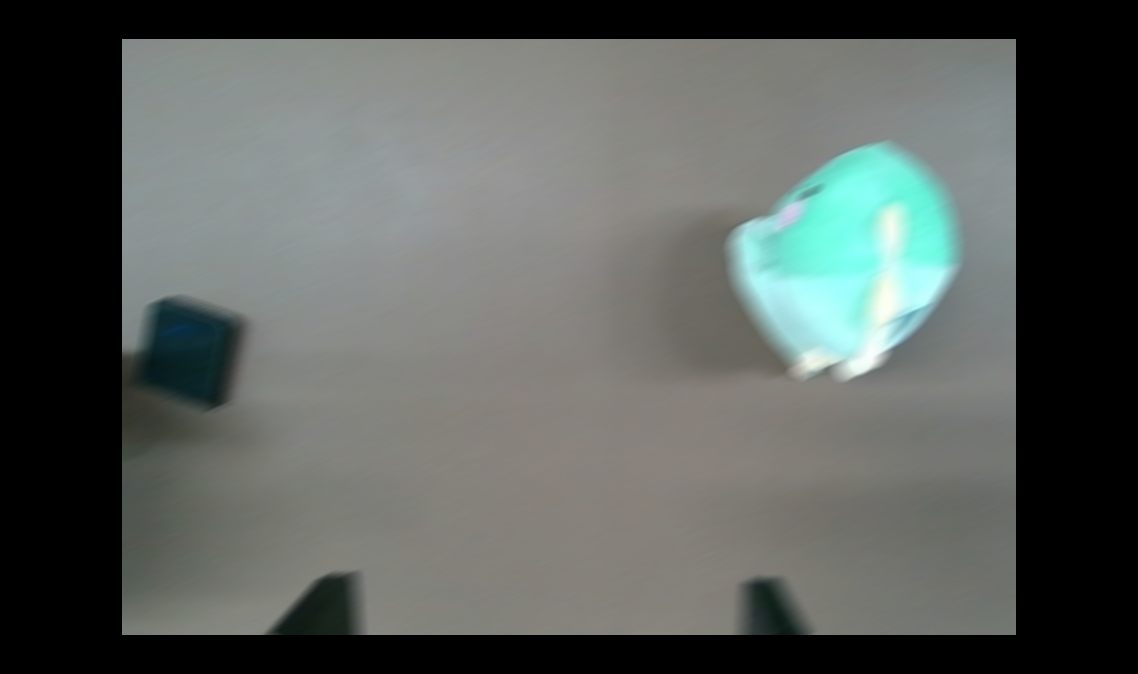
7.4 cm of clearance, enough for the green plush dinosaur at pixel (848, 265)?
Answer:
No
